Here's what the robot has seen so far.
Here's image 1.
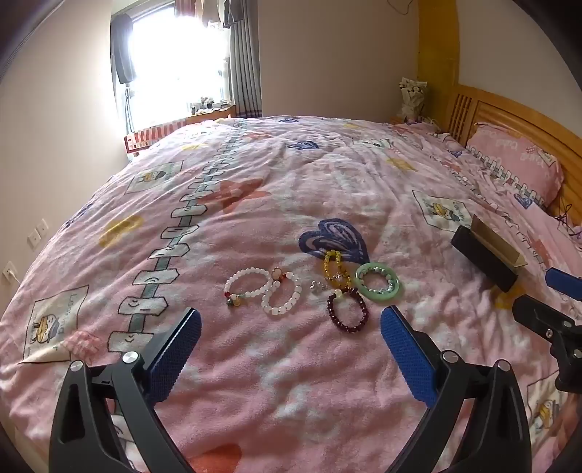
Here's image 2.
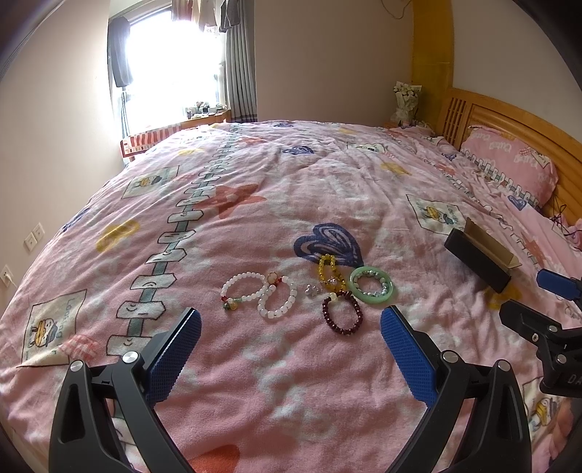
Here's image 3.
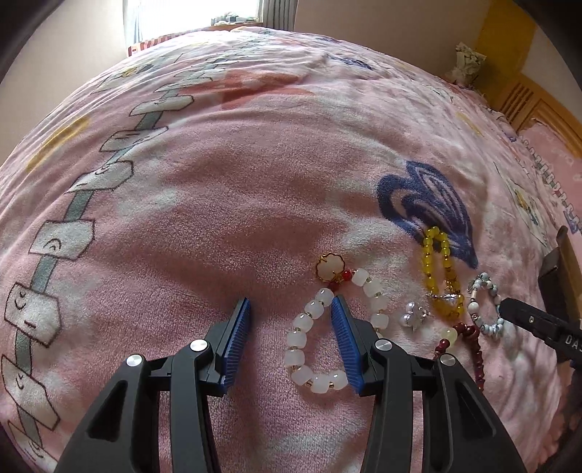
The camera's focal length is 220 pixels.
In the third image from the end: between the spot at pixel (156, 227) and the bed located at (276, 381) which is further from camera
the spot at pixel (156, 227)
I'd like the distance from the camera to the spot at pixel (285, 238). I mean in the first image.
15.2 inches
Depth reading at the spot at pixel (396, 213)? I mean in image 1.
17.3 inches
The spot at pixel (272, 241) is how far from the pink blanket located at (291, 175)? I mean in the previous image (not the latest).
12.2 inches
